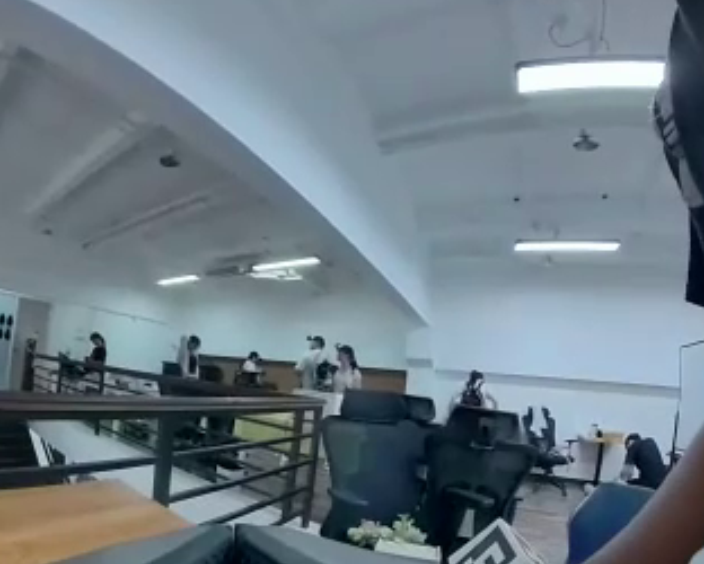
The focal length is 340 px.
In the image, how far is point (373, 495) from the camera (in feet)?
5.050

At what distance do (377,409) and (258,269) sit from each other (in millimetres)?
4702

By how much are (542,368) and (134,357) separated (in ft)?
22.513

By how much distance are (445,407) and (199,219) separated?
5082 mm

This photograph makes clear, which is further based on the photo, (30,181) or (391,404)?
(30,181)

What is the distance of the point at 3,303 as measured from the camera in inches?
166.28

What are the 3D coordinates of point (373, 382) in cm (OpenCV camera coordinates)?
(42.7, 173.5, 600.0)

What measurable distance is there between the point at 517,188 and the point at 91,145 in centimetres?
548.3

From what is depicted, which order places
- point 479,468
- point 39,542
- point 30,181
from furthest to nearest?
point 30,181
point 479,468
point 39,542

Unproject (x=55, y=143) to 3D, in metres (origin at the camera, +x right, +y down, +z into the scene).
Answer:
(-3.715, -2.151, 3.440)

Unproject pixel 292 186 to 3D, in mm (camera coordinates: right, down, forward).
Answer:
(-335, -582, 2070)

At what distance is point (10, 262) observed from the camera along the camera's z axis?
4.249m

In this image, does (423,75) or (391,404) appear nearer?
(391,404)

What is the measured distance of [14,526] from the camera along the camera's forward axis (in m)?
0.323

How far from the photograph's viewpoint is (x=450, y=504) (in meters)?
1.483

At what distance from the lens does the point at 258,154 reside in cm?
176.5

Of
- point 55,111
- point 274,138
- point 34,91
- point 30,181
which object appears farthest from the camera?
point 30,181

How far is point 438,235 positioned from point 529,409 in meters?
2.971

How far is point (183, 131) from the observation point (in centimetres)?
148.4

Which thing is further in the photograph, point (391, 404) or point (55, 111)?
point (55, 111)

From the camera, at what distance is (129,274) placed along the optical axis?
563.3 centimetres

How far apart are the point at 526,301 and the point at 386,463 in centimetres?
485.0

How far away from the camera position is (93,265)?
5192 mm
